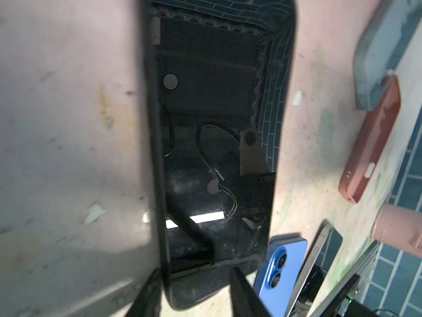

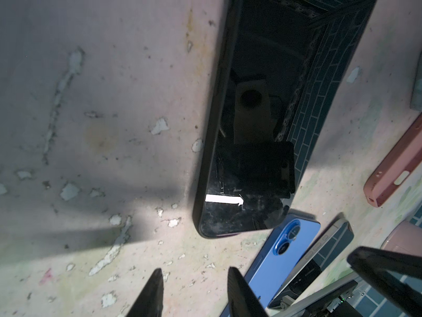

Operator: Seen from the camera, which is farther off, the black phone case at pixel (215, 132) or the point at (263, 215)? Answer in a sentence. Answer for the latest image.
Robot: I'd go with the point at (263, 215).
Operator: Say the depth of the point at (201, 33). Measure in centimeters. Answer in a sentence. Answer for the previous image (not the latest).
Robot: The depth is 8.2 cm.
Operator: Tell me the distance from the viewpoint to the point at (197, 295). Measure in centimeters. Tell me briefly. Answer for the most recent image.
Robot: 14.8 cm.
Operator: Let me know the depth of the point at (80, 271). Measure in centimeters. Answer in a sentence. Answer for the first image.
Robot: The camera is 6.5 cm from the point at (80, 271).
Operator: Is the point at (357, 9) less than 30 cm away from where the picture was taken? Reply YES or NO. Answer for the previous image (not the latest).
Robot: YES
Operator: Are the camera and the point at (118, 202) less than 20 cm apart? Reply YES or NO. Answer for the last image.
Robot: YES
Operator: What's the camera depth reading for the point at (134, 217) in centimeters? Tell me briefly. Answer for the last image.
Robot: 9.2 cm, roughly.
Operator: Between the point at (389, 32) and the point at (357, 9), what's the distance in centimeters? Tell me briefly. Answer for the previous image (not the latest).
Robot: 8.2 cm or so.
